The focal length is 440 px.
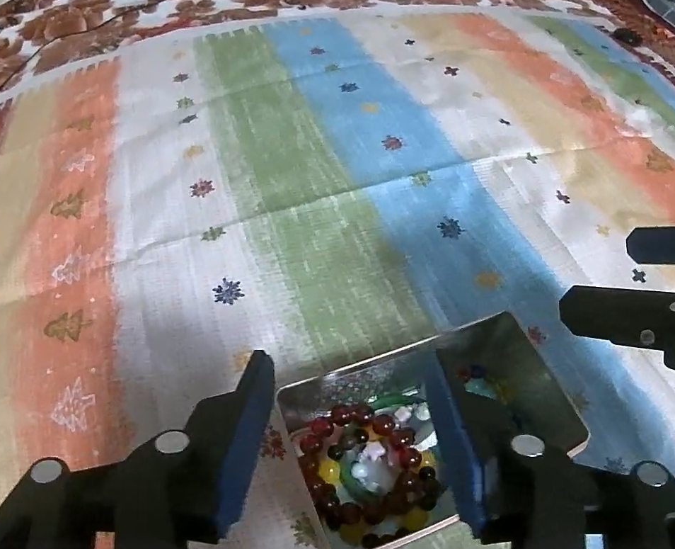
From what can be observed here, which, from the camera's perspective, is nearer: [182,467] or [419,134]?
[182,467]

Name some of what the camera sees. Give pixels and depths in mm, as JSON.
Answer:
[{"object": "silver metal tin", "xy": [526, 356], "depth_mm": 228}]

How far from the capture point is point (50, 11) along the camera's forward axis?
0.62 m

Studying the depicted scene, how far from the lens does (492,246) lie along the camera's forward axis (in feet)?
1.14

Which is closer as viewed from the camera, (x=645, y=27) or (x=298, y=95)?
(x=298, y=95)

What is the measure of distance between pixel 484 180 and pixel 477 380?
209 mm

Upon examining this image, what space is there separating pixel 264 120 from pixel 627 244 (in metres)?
0.37

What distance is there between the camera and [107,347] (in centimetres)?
27.8

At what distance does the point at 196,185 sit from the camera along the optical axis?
379 millimetres

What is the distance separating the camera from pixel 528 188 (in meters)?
0.39

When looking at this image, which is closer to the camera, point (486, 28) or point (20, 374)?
point (20, 374)

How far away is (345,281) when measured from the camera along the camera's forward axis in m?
0.33

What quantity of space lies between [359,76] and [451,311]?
0.33m

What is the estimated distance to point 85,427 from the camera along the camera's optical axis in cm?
24.1

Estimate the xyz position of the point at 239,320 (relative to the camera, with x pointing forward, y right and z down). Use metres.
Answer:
(0.302, -0.069, 0.033)

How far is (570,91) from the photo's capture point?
1.706ft

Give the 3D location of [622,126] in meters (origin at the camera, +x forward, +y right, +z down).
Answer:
(0.476, 0.390, -0.199)

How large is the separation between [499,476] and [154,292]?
292 mm
